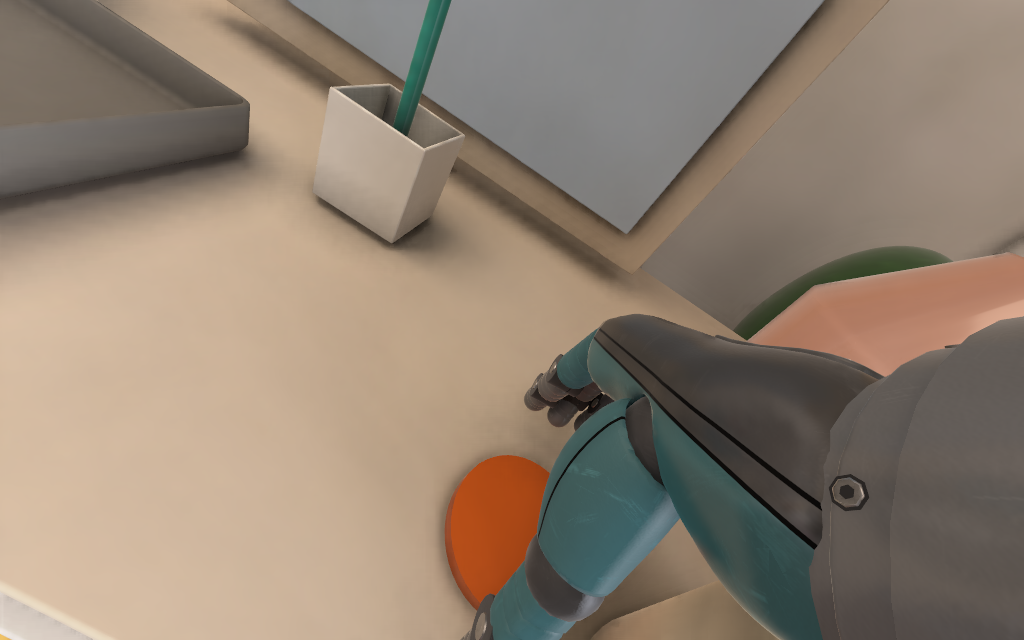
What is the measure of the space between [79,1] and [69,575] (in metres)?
0.365

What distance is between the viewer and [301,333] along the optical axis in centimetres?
20.6

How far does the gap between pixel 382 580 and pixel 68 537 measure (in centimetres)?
10.3

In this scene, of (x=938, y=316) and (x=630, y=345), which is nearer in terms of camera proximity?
(x=630, y=345)

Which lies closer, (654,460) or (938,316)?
(654,460)

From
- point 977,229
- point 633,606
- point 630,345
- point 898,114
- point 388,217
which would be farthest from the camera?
point 977,229

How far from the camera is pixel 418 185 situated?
266 mm

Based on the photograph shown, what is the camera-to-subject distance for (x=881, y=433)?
4.3 centimetres

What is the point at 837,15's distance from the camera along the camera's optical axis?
0.908 ft

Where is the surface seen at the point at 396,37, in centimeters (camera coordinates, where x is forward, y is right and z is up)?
(35.2, -11.1, 27.1)

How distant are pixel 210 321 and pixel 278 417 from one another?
6.4cm

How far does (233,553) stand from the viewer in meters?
0.135

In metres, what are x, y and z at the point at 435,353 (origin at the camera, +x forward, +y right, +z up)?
(0.244, -0.051, -0.022)

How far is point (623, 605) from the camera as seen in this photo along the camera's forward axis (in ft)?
0.633

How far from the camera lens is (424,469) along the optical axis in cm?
18.9

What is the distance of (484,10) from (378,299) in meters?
0.276

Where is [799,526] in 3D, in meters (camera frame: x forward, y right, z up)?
(0.047, 0.037, -0.027)

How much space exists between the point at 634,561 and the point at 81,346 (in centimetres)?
22.4

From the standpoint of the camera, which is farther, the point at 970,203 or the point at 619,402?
the point at 970,203

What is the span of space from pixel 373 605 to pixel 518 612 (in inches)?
3.15

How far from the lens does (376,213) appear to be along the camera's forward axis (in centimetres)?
27.7

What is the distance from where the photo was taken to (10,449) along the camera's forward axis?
0.411 feet

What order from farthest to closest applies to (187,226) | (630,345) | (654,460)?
(187,226) → (630,345) → (654,460)
